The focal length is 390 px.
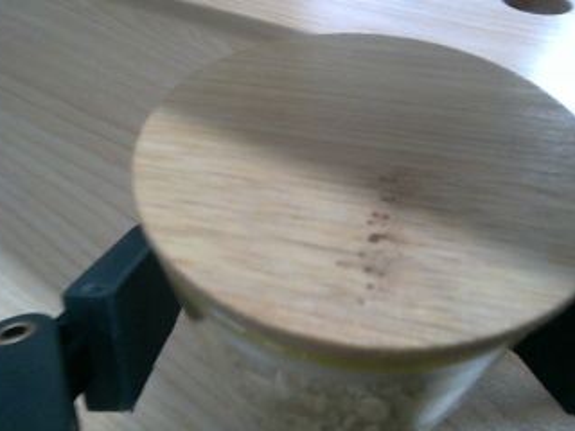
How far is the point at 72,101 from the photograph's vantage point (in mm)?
218

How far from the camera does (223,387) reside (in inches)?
4.52

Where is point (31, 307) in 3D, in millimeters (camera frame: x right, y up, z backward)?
(-87, -32, -134)

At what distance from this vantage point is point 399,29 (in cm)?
26.8

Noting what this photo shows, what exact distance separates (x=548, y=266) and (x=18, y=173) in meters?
0.207

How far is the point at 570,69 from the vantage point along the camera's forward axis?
22.9cm

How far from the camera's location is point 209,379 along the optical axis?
11.6 cm

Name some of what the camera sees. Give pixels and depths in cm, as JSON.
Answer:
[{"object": "jar", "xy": [374, 216], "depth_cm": 4.3}]

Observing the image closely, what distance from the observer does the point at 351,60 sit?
65 mm

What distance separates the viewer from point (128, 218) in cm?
16.0

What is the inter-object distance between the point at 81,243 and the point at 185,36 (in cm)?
17.6

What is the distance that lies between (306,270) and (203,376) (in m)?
0.093

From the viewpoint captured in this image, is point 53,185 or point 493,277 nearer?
point 493,277

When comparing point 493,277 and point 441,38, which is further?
point 441,38

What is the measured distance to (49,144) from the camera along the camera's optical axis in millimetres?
193

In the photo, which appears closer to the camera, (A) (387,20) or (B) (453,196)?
(B) (453,196)

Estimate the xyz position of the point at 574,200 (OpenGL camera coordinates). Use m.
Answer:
(0.032, 0.002, -0.043)

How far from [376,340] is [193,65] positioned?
24.0 cm
